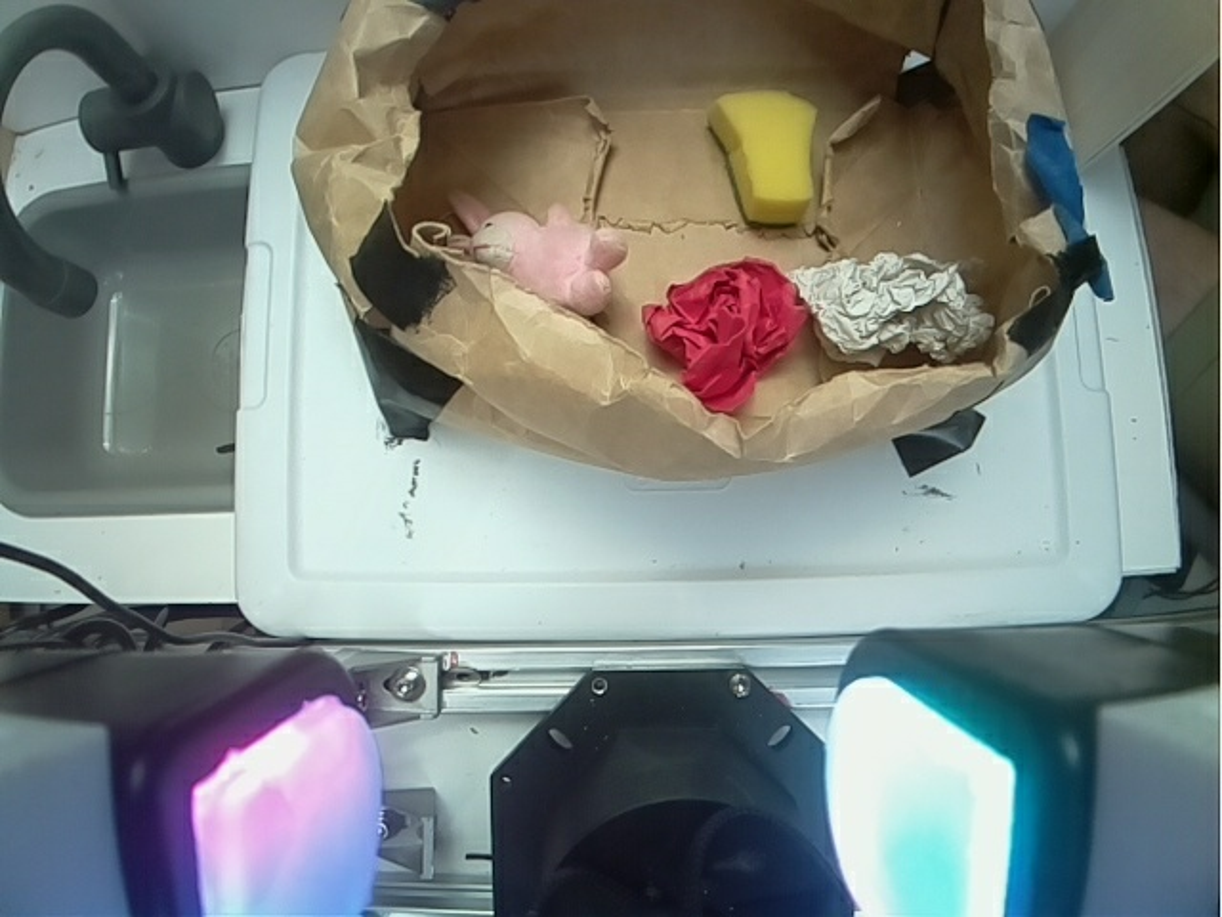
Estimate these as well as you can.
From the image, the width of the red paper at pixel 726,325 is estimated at 5.7 centimetres.
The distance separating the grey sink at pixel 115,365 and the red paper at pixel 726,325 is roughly 31.2 centimetres.
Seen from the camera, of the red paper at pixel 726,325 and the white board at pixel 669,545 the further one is the white board.
